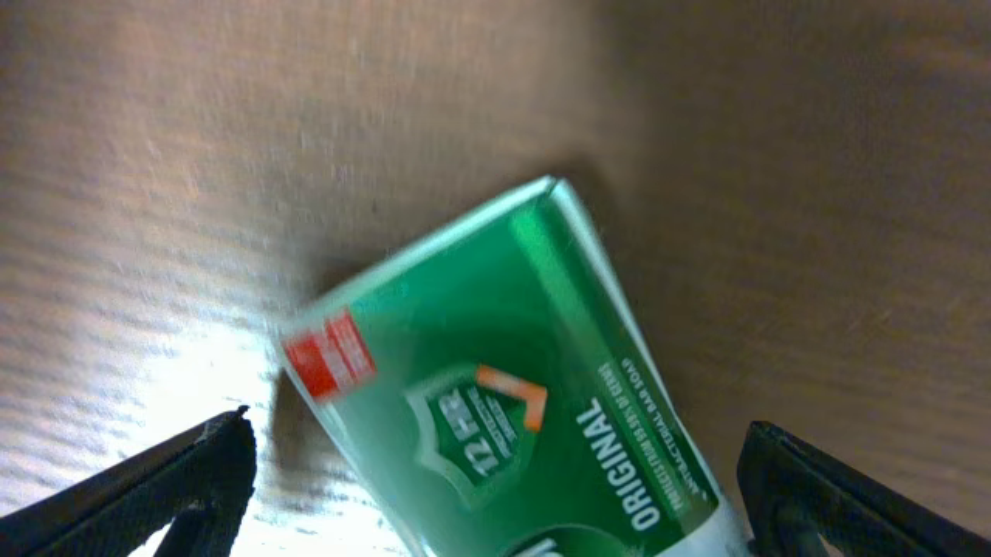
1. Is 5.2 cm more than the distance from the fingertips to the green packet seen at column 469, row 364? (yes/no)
yes
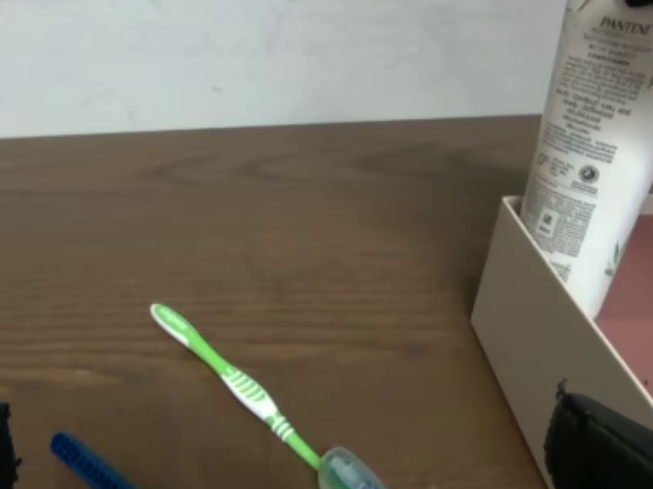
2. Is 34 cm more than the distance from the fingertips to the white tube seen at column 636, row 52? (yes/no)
yes
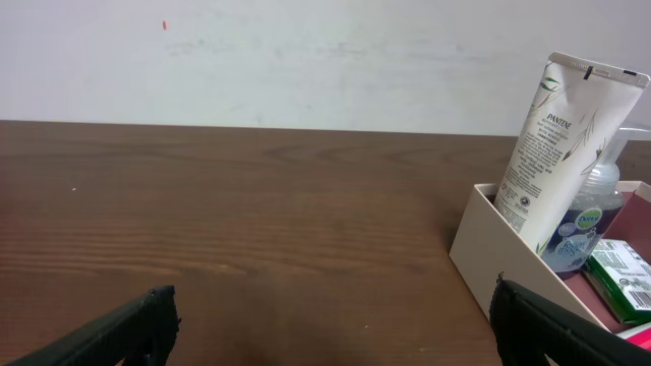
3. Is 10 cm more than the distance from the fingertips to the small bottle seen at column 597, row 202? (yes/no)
no
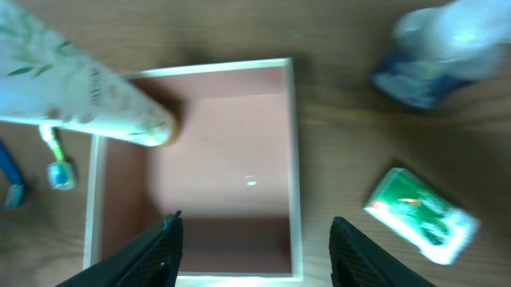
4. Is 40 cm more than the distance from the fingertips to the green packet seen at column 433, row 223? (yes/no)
yes
